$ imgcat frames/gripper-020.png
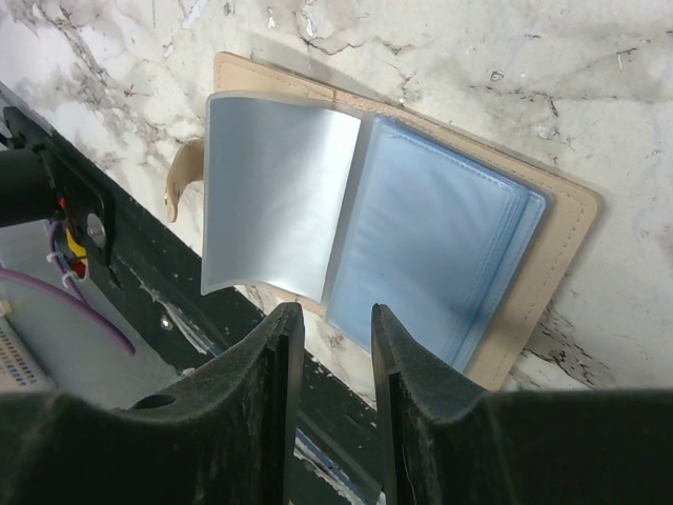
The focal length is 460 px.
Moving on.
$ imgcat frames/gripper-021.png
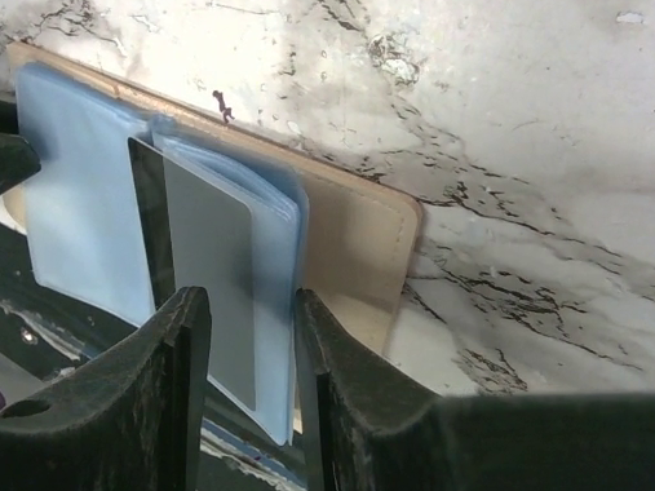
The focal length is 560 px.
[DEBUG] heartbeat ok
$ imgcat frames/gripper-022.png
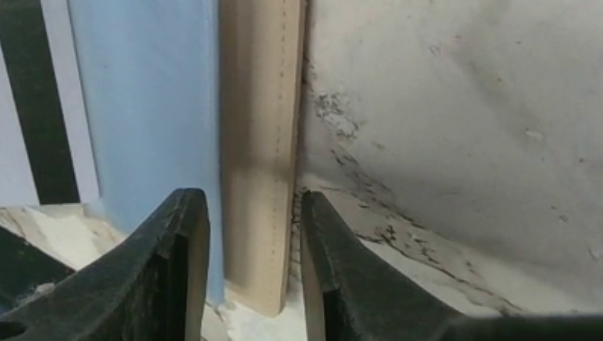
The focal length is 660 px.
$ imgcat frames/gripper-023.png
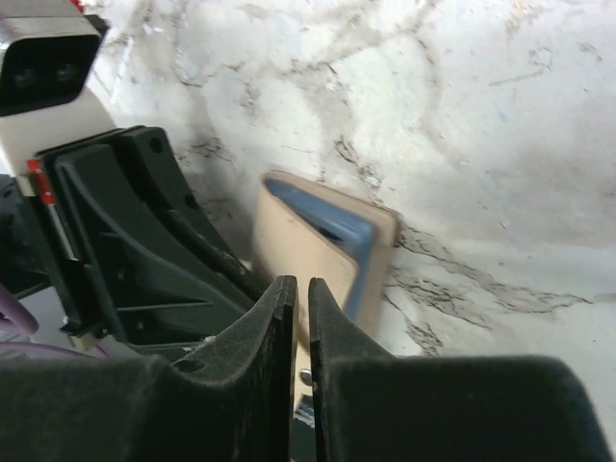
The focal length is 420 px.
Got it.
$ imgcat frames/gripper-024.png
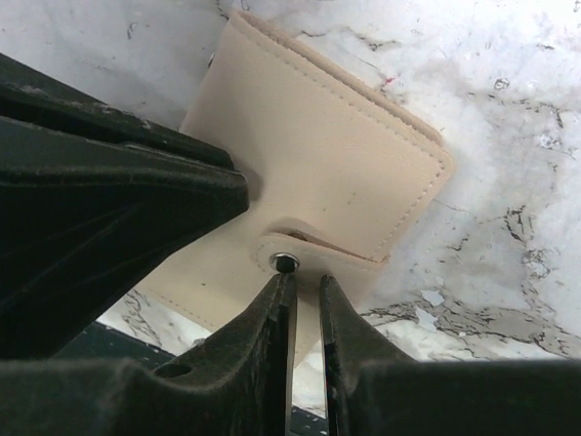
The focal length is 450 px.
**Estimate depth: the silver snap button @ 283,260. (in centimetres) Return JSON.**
{"estimate_cm": 15}

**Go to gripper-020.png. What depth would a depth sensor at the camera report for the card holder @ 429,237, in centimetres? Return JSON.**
{"estimate_cm": 16}

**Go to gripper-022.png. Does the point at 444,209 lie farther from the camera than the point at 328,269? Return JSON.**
{"estimate": true}

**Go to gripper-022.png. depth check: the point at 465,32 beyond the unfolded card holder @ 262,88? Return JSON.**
{"estimate": false}

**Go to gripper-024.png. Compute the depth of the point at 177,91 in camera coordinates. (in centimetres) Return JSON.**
{"estimate_cm": 15}

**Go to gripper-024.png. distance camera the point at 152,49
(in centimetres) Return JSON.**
{"estimate_cm": 15}

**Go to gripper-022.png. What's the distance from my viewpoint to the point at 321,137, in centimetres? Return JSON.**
{"estimate_cm": 15}

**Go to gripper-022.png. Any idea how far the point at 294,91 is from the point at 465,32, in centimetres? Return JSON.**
{"estimate_cm": 4}

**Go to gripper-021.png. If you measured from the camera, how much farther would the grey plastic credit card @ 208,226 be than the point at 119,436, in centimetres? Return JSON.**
{"estimate_cm": 10}

